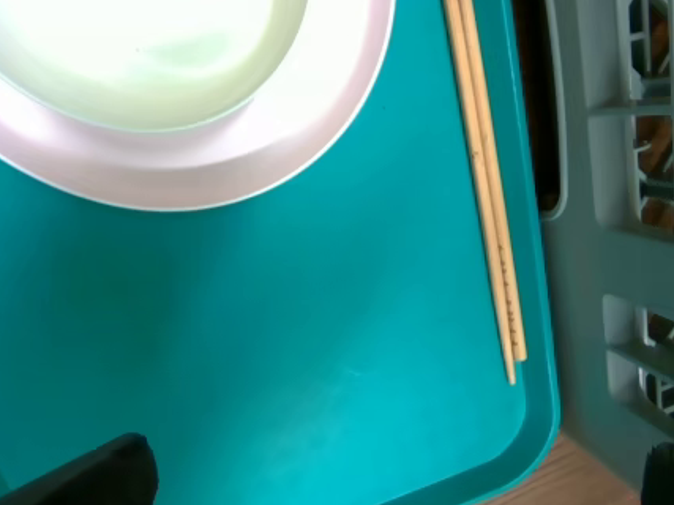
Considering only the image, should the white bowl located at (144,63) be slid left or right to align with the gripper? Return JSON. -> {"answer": "right"}
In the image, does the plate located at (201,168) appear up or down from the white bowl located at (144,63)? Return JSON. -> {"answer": "down"}
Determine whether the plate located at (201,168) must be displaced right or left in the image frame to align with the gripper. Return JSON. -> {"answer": "right"}
